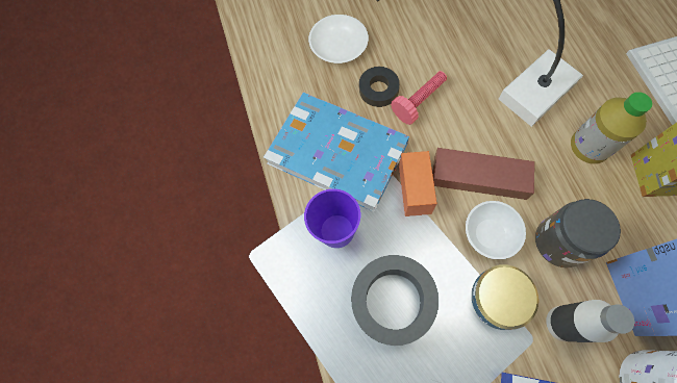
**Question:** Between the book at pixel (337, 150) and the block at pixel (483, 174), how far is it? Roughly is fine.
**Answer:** 22 cm.

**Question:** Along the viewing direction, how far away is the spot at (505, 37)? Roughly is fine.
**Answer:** 73 cm.

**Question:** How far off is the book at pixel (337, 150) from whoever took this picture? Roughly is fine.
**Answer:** 65 cm.

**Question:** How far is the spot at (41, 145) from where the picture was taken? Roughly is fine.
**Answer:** 171 cm.

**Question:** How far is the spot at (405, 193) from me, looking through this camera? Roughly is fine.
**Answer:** 60 cm.

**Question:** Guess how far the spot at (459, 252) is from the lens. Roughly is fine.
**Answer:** 61 cm.

